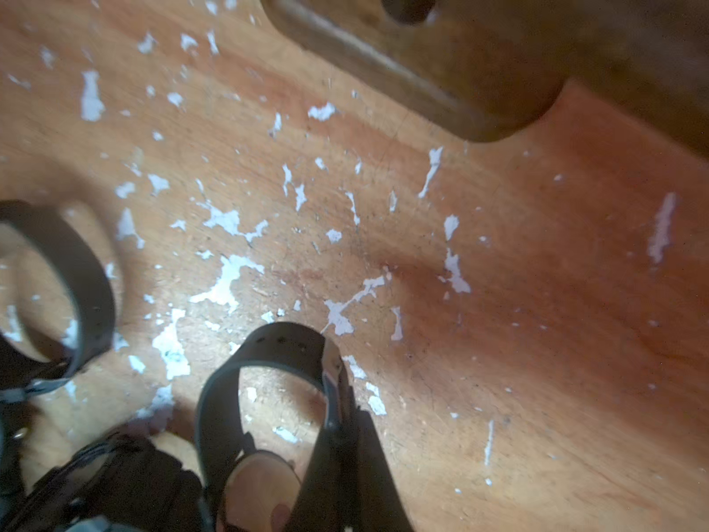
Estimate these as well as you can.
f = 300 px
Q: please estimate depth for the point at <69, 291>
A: Roughly 110mm
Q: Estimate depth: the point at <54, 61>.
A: Roughly 124mm
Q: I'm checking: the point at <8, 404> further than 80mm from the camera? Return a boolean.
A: True
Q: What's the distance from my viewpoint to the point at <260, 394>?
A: Roughly 139mm
